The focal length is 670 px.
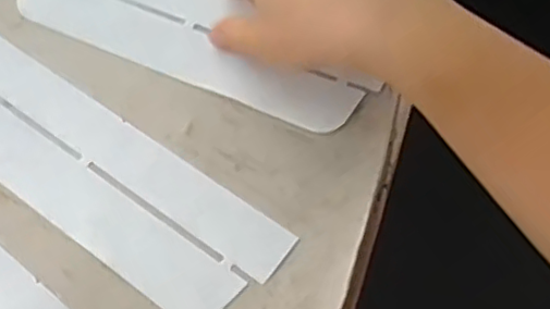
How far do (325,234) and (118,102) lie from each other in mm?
135

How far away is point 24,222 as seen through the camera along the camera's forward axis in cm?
33.5

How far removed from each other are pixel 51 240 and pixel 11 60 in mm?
118

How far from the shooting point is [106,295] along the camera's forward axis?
318mm

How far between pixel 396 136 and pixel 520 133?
75 millimetres

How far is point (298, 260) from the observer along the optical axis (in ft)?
1.086

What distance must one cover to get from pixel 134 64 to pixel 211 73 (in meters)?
0.045

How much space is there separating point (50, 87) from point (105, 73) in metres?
0.032

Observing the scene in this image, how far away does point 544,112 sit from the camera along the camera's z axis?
0.305 metres

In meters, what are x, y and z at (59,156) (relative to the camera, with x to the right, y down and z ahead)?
(-0.116, 0.001, 0.353)

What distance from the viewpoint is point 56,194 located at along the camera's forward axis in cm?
34.2

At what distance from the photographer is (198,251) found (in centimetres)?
33.3

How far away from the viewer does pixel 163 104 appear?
1.223 feet

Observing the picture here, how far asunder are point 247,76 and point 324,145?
0.192ft

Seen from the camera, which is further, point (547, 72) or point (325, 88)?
point (325, 88)

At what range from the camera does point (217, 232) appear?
33.8 centimetres

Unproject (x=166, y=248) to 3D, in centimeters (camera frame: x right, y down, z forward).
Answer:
(-5.4, 4.7, 33.2)

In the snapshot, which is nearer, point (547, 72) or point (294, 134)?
point (547, 72)

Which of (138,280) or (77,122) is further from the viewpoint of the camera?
(77,122)

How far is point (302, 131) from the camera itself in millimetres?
370

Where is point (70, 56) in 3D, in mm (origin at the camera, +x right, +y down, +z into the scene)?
(-120, -58, 386)
